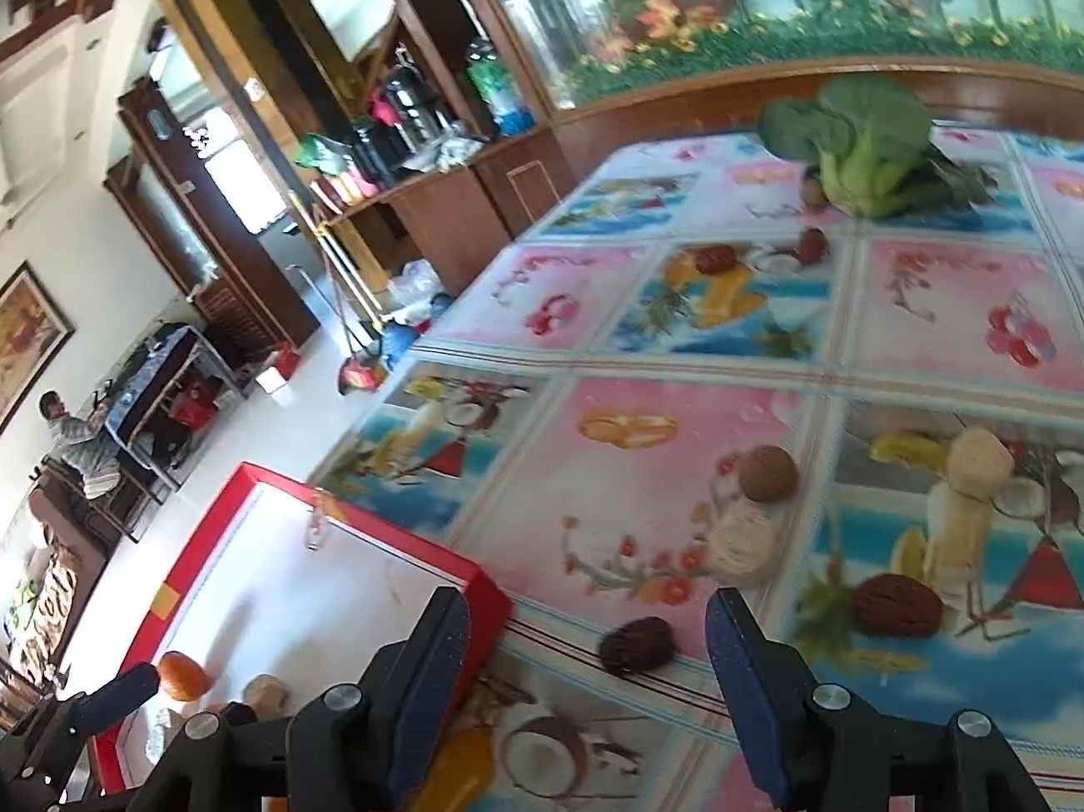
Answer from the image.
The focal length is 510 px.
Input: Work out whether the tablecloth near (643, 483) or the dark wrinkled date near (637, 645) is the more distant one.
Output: tablecloth
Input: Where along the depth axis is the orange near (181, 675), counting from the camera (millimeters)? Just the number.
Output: 201
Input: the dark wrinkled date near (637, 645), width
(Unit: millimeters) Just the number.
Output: 26
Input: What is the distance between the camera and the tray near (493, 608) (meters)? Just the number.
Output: 0.185
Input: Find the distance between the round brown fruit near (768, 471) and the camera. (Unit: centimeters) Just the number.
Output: 17.8
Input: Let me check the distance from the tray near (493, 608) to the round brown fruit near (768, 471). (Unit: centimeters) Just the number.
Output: 11.3
